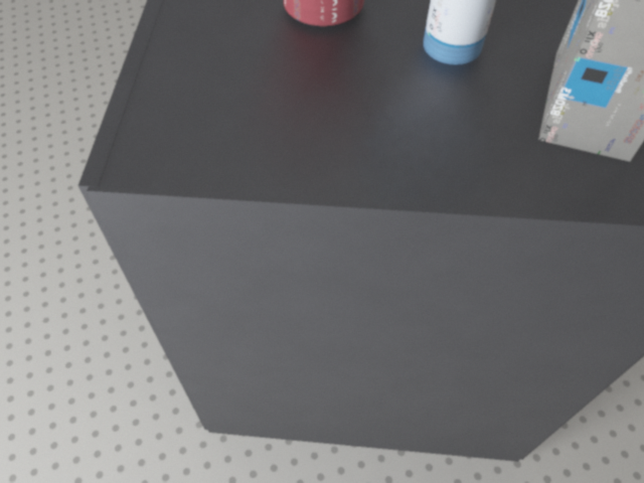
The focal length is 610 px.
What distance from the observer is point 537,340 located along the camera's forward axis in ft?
1.74

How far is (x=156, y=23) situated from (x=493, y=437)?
2.022 ft

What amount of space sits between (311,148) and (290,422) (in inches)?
18.89

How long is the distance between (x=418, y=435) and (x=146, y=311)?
0.42 meters

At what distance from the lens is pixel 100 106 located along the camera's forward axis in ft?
4.02

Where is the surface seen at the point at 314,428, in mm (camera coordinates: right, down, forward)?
(-10, 247, 803)

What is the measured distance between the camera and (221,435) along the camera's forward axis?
0.86 m

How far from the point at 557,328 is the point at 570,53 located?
0.740 feet

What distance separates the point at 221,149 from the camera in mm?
415

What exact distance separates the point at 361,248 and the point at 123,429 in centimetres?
60.4

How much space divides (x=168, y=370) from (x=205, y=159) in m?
0.59

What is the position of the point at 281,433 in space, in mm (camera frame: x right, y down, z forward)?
(-57, 265, 837)

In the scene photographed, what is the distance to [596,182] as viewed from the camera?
40.3 cm

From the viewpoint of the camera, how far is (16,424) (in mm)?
867

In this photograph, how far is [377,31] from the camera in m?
0.48

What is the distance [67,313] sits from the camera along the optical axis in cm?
96.7

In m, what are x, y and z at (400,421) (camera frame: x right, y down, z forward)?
(0.096, 0.220, 0.747)

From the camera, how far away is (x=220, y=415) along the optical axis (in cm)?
79.0
